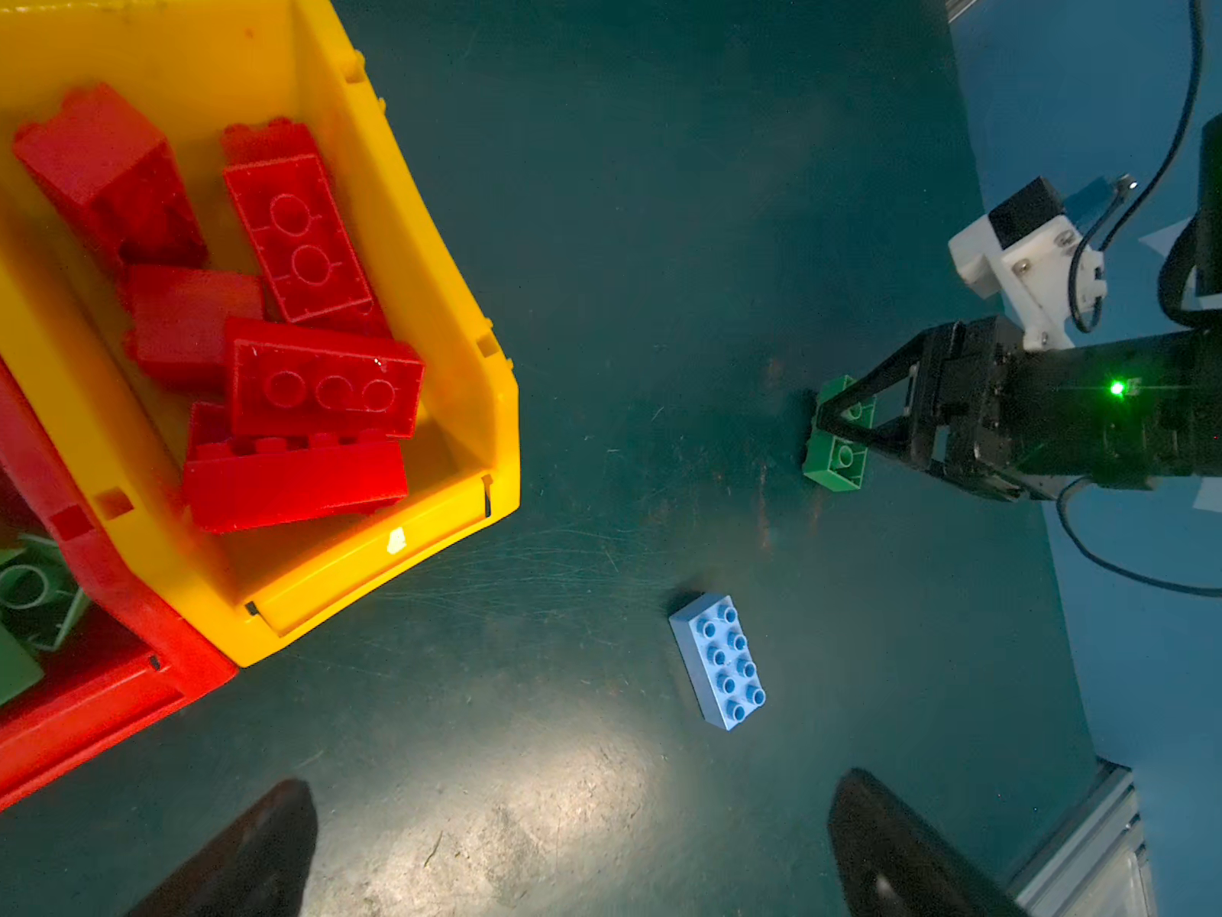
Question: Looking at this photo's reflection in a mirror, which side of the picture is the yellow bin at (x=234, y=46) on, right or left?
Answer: Right.

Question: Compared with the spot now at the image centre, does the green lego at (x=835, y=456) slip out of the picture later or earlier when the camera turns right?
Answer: Later.

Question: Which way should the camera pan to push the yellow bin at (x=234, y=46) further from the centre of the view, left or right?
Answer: Right.

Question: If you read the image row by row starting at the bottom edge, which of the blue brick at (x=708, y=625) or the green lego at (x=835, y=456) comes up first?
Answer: The blue brick.

